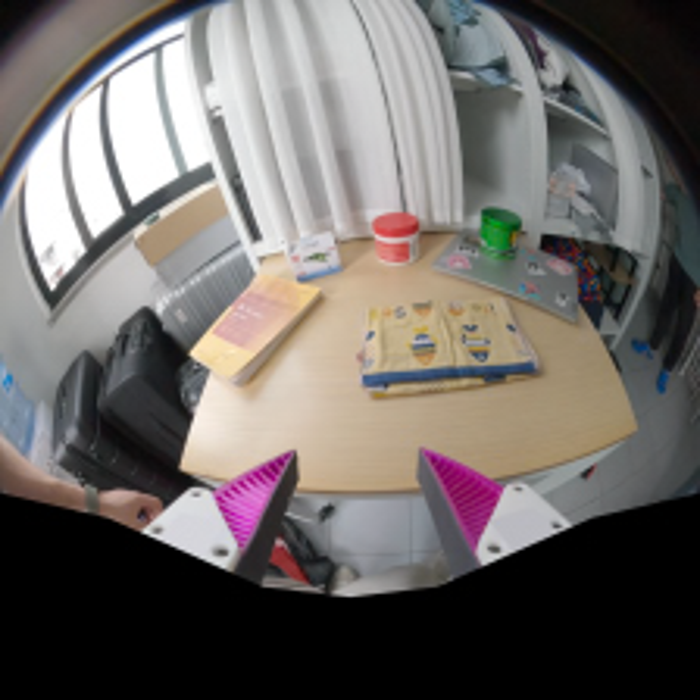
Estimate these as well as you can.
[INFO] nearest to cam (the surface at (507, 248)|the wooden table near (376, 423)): The wooden table near (376, 423)
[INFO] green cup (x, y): (498, 229)
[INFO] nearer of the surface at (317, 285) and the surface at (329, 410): The surface at (329, 410)
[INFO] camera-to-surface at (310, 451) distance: 32.0 centimeters
